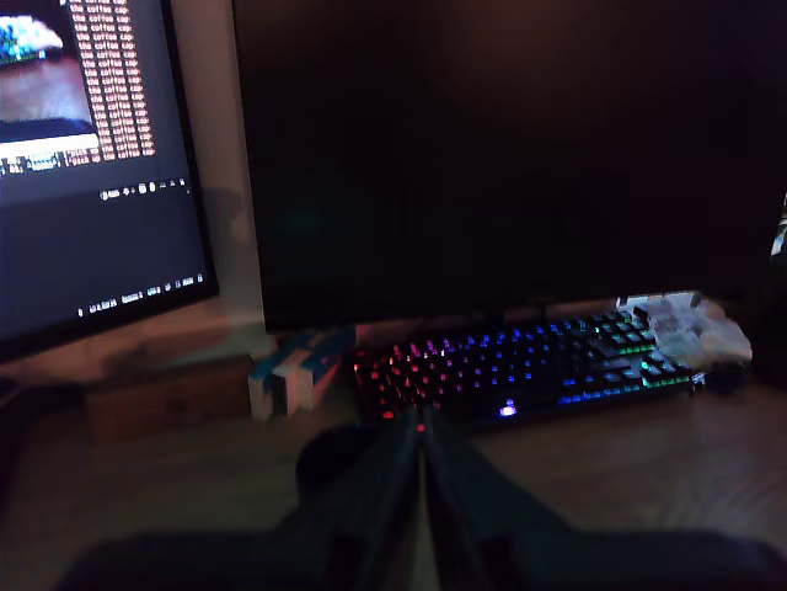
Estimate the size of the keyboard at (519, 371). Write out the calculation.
Physical span ≈ 33.4 cm
Edges: (357, 390), (663, 355)
Span in pixels = sqrt((663 - 357)^2 + (390 - 355)^2) = 308 px
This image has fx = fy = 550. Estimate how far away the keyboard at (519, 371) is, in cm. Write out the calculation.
Depth = focal length * physical span / span in pixels = 550 * 33.4 / 308 = 59.6 cm
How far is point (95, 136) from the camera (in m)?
0.41
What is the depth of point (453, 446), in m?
0.11
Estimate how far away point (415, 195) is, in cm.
46.9
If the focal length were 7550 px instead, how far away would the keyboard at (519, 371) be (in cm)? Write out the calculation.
Depth = focal length * physical span / span in pixels = 7550 * 33.4 / 308 = 818.7 cm
